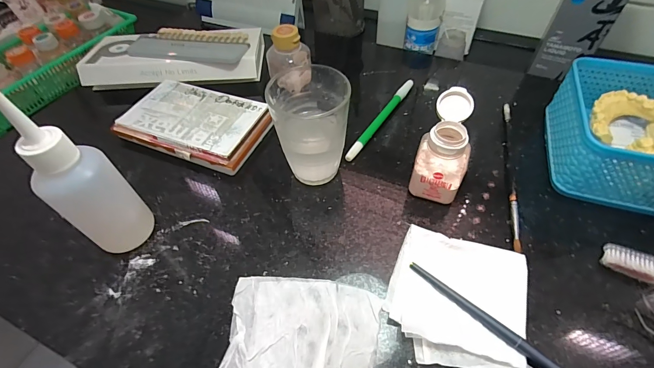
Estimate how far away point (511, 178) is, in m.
0.317
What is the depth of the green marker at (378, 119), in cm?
36.9
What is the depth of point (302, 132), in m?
0.273
